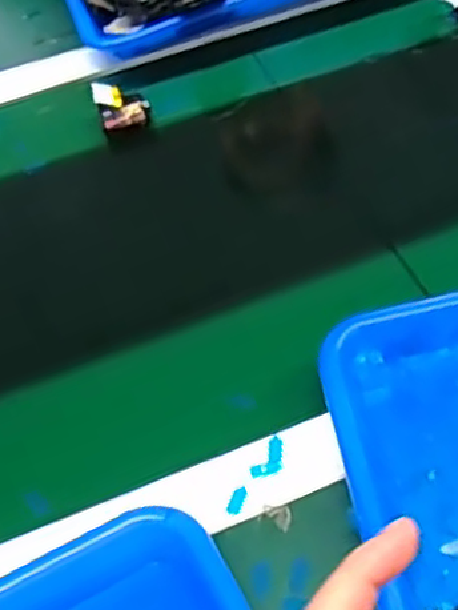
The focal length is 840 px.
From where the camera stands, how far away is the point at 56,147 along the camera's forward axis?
0.650 meters

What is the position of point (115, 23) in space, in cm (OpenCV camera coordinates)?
(-8.9, -22.5, 69.9)

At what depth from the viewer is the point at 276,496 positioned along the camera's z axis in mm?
418

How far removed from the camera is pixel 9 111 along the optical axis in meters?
0.702

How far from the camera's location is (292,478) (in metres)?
0.422

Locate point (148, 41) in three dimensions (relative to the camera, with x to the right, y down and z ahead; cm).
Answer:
(-6.2, -20.9, 69.3)

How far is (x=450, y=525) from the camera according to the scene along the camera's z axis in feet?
1.260

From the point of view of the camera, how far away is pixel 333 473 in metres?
0.414

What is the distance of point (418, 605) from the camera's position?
13.81 inches

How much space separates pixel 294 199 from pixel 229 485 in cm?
78.7

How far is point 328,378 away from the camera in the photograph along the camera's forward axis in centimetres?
42.7

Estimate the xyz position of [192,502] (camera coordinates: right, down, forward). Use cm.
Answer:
(-1.8, 10.2, 43.0)

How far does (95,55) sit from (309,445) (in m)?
0.411

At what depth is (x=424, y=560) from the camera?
374 mm

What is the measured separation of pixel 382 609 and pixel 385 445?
9.7cm
